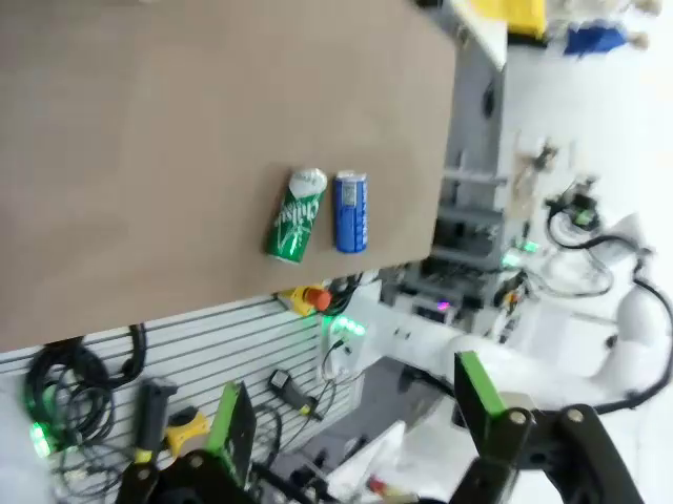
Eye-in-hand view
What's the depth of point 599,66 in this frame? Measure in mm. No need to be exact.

3189 mm.

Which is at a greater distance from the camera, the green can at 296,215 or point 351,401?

Point 351,401.

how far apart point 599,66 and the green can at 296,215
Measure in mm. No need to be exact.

4552 mm.

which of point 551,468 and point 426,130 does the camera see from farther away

Point 426,130.

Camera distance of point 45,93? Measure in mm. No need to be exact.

256 mm.

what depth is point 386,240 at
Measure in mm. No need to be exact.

804 mm.

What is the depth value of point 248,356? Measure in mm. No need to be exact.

725 mm.

